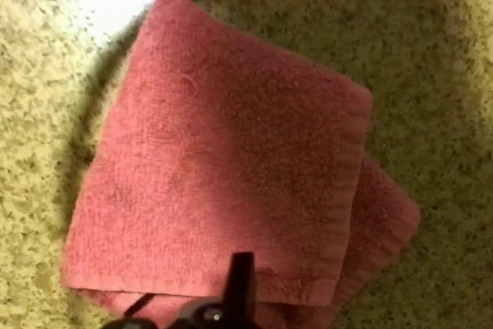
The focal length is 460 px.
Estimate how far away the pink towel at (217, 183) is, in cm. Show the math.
Actual size ≈ 15.4 cm
Edges: (99, 135), (393, 256)
Apparent size = √((393 - 99)² + (256 - 135)²) = 318 px
Depth = focal length · actual size / apparent size = 460 · 15.4 / 318 = 22.3 cm
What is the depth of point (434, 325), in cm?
27.8
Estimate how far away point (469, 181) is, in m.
0.267
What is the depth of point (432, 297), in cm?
27.5
